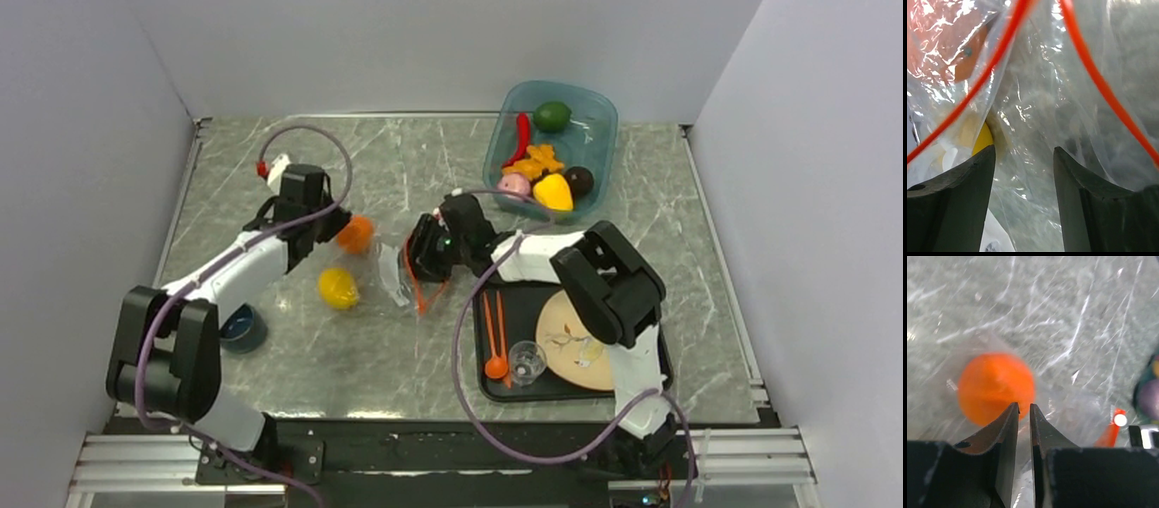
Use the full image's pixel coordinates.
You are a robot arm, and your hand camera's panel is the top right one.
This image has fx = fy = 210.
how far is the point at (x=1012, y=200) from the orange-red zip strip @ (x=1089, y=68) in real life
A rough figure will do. 22 centimeters
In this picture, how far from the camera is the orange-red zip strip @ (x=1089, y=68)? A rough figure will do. 11 centimeters
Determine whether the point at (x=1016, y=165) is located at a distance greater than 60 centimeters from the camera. no
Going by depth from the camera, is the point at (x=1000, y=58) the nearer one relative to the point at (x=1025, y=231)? yes
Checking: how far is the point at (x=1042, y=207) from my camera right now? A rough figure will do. 21 centimeters
